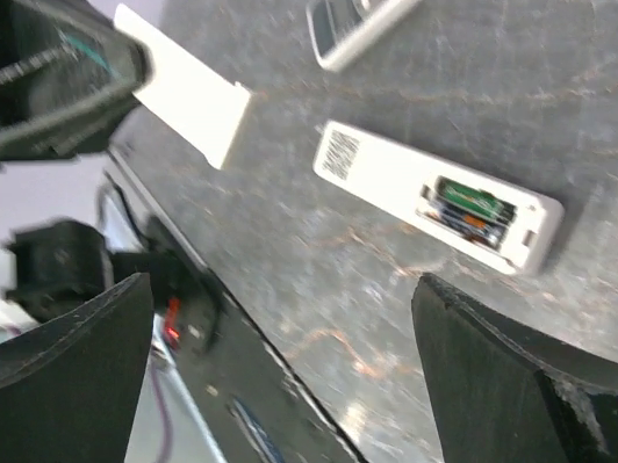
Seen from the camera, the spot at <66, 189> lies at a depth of 725 millimeters.
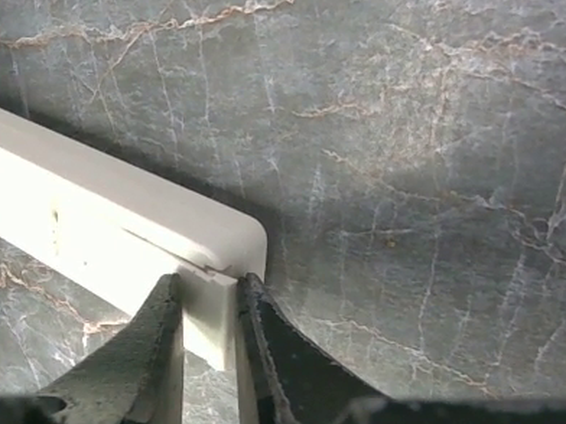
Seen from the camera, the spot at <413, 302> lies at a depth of 145 millimeters.
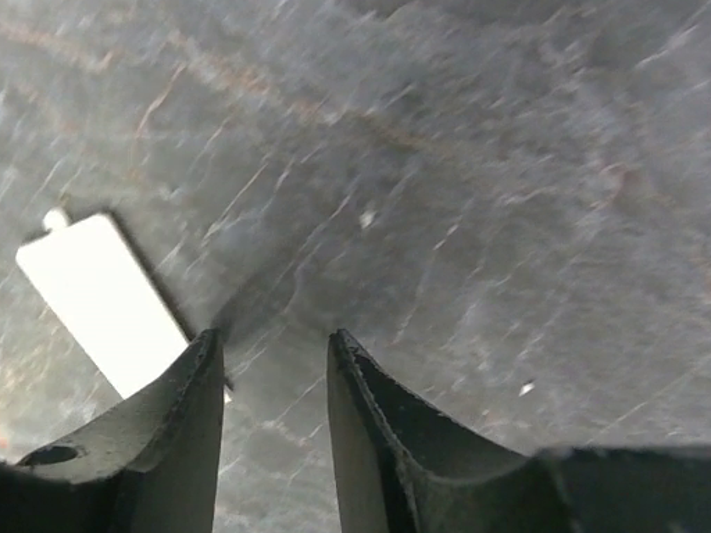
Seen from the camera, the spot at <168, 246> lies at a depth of 134 millimeters.
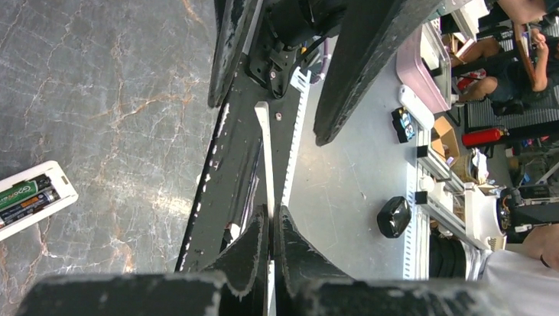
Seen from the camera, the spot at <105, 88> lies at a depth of 294 millimeters.
